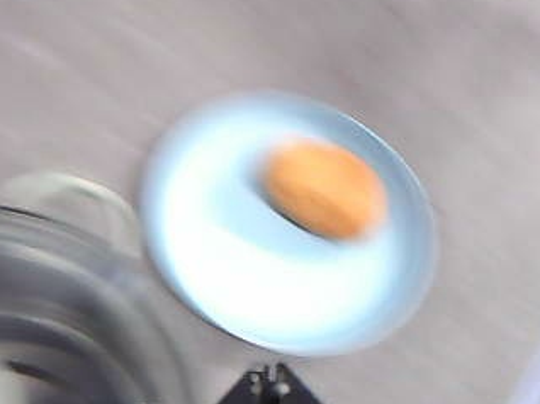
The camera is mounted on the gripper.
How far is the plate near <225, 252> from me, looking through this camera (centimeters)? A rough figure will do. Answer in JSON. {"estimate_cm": 53}
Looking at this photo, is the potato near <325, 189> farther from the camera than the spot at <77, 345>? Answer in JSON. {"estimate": true}
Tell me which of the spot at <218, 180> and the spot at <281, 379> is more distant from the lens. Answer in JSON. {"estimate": "spot at <218, 180>"}
